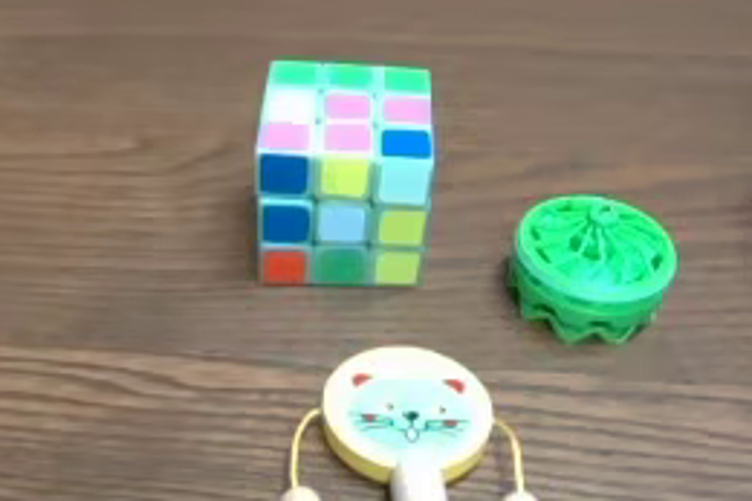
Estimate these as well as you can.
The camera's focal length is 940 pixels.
Q: Suppose the pastel puzzle cube near (x=345, y=152) stays put and the green round toy is blown toward it. Would the green round toy drift to the right in the photo? Return JSON.
A: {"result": "no"}
Q: From the camera's view, does putting your hand on the right side of the pastel puzzle cube near (x=345, y=152) and pushing move the pastel puzzle cube near (x=345, y=152) toward the green round toy? Return JSON.
A: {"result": "no"}
